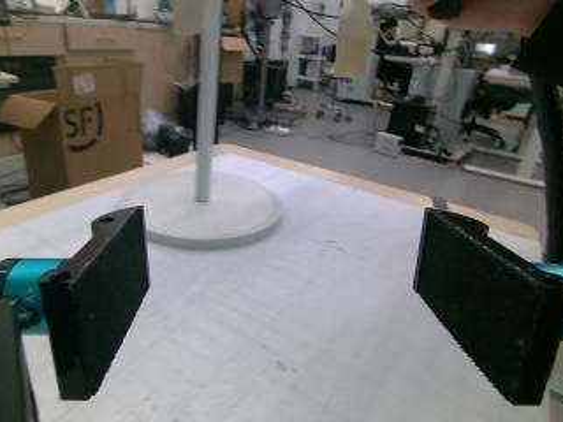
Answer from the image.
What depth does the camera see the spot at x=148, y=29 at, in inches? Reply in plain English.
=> The spot at x=148, y=29 is at a depth of 117.8 in.
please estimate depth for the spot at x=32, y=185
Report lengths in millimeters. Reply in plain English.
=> From the lens, the spot at x=32, y=185 is about 1729 mm away.
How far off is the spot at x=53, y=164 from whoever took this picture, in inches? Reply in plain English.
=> The distance between the lens and the spot at x=53, y=164 is 63.5 in.
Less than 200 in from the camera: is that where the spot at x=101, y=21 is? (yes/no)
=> yes
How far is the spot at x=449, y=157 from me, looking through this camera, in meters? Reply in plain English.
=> From where the picture was taken, the spot at x=449, y=157 is about 3.082 m away.
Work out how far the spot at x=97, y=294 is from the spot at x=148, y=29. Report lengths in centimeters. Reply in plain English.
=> The real-world distance between the spot at x=97, y=294 and the spot at x=148, y=29 is approximately 344.4 cm.
